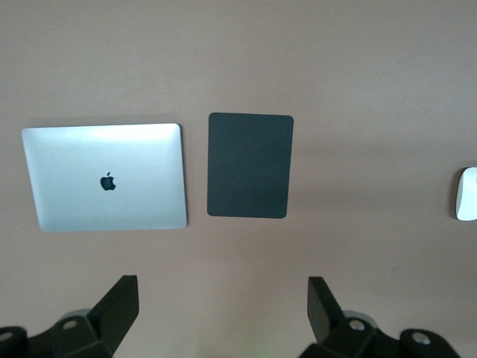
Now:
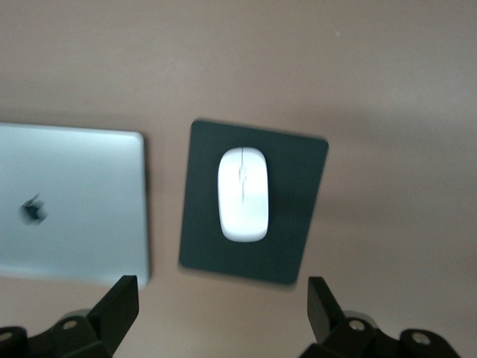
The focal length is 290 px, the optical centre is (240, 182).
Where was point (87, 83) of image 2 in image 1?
[143, 97]
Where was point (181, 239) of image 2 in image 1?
[207, 192]
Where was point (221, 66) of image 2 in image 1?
[225, 79]
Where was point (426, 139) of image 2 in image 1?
[350, 111]
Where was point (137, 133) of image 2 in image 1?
[175, 124]
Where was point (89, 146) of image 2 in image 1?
[146, 136]
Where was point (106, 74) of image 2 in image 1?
[155, 90]
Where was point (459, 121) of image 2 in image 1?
[366, 98]
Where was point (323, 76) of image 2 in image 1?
[285, 80]
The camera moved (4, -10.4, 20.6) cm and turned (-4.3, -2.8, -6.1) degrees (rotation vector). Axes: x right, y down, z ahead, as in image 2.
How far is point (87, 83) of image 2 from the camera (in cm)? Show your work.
In image 1: (143, 97)
Lens distortion: small
With the camera's turn undone = (143, 97) rotated by (4.3, 2.8, 6.1) degrees = (167, 65)
Disparity in x = 167 - 87 = 80 px
Pixels from centre = 167 - 240 = -73 px
Depth = (focal length * move right - pixels from centre * move ahead) / disparity = (290 * 4 - (-73) * 20.6) / 80 = (1160 - (-1503.8)) / 80 = 2663.8 / 80 = 33.3 cm
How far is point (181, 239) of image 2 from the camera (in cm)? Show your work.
In image 1: (207, 192)
Lens distortion: small
With the camera's turn undone = (207, 192) rotated by (4.3, 2.8, 6.1) degrees = (222, 167)
Disparity in y = 167 - 239 = -72 px
Pixels from centre = 167 - 182 = -15 px
Depth = (focal length * move down - pixels from centre * move ahead) / disparity = (290 * (-10.4) - (-15) * 20.6) / (-72) = (-3016 - (-309)) / (-72) = -2707 / (-72) = 37.6 cm
